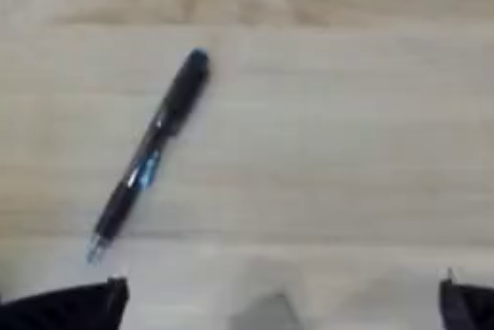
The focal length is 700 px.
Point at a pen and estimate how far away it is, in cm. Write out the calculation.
Location: (150, 152)
Edge pixels: (92, 261), (206, 52)
Size in the image = sqrt((206 - 92)^2 + (261 - 52)^2) = 238 px
Actual size ≈ 14.4 cm
Depth = focal length * actual size / size in the image = 700 * 14.4 / 238 = 42.4 cm
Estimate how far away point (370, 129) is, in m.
0.423
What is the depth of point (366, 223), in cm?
41.5
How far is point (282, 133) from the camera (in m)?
0.426
